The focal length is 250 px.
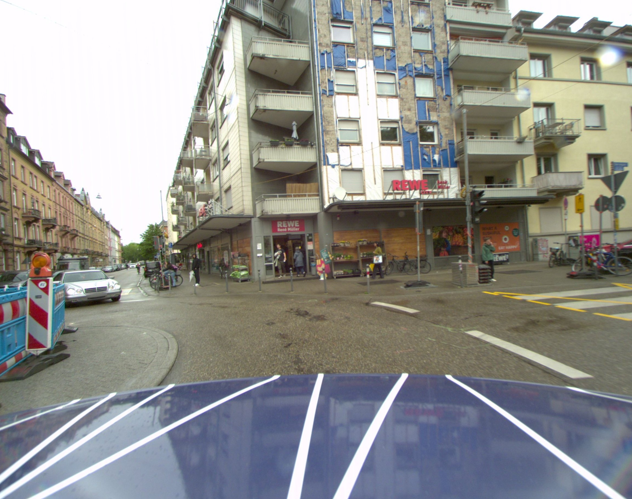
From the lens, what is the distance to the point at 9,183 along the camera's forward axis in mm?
27190

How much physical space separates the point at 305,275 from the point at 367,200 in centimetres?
521

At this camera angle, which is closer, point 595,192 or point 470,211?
point 470,211

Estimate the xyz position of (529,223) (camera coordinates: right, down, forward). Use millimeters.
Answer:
(13150, -1587, 15009)

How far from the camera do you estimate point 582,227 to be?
15.7 meters

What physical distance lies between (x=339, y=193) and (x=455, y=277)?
679cm

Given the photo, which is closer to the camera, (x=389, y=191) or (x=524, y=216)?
(x=389, y=191)

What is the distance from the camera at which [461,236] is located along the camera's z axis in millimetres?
14254

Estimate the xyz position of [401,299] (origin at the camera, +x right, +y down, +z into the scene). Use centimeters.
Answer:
(269, 157, 770)

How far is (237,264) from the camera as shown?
16.0 meters

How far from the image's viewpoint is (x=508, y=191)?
13667mm

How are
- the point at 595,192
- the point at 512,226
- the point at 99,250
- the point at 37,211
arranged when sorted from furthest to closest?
the point at 99,250 > the point at 37,211 > the point at 595,192 > the point at 512,226

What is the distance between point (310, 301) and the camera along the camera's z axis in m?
8.68

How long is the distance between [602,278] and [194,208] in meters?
28.9

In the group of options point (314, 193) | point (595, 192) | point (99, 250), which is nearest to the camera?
point (314, 193)

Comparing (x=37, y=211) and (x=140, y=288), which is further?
(x=37, y=211)

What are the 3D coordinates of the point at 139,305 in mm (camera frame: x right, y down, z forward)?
(-7104, 2257, 10210)

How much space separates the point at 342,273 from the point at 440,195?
294 inches

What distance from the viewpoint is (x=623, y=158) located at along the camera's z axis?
1629 cm

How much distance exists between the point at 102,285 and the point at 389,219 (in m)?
13.7

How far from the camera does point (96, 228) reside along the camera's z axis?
71.7 m

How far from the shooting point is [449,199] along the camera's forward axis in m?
12.2

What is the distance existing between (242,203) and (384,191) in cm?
774
